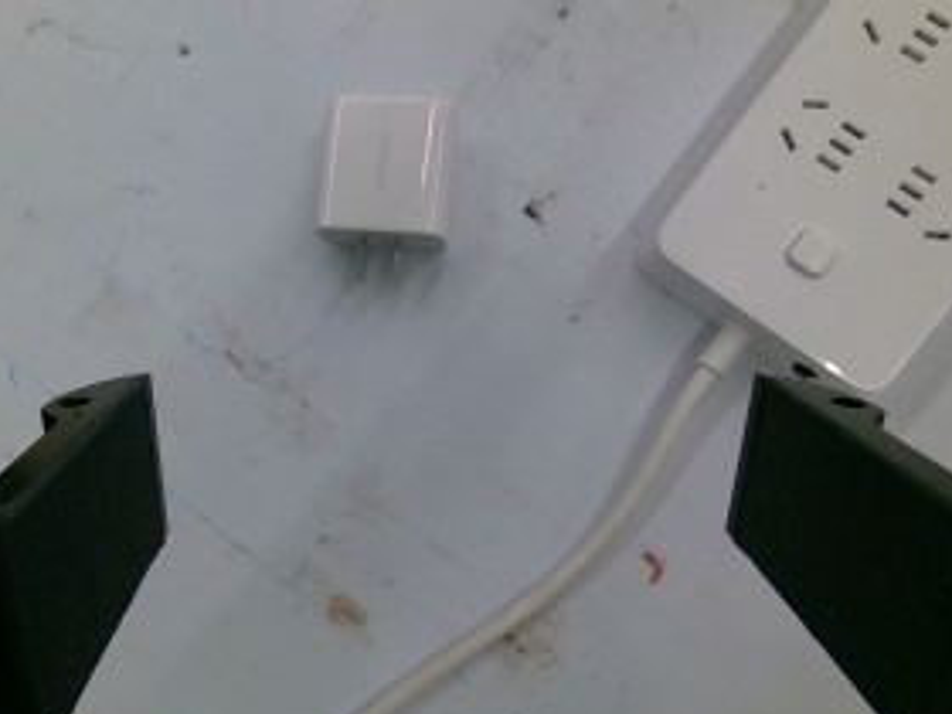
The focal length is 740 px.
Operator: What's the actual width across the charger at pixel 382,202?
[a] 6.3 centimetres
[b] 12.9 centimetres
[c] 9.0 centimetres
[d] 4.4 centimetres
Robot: d
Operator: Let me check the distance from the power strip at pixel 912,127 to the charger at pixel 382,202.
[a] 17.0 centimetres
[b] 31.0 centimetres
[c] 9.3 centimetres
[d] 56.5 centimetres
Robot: a
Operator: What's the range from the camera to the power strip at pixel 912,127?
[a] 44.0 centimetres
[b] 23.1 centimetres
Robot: b
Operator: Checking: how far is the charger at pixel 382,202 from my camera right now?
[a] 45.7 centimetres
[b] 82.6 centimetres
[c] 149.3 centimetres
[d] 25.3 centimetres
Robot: d
